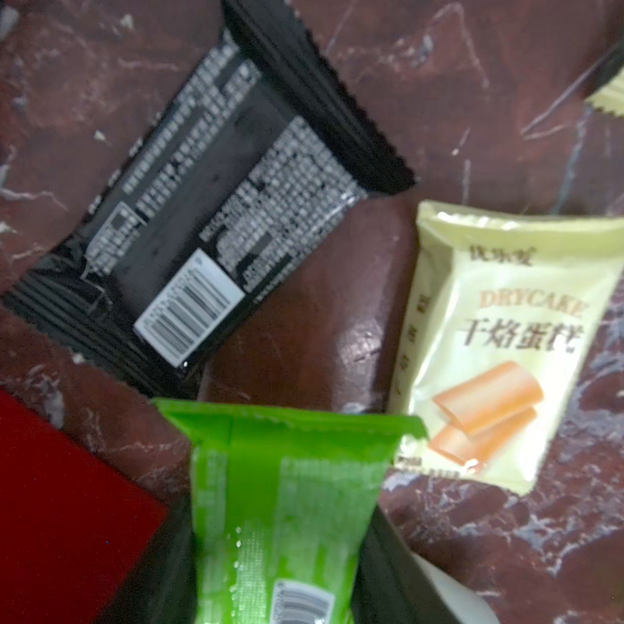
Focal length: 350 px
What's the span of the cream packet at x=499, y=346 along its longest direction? 0.073 meters.
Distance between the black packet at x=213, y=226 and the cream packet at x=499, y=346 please 0.076 meters.
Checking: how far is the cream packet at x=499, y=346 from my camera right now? 0.089 meters.
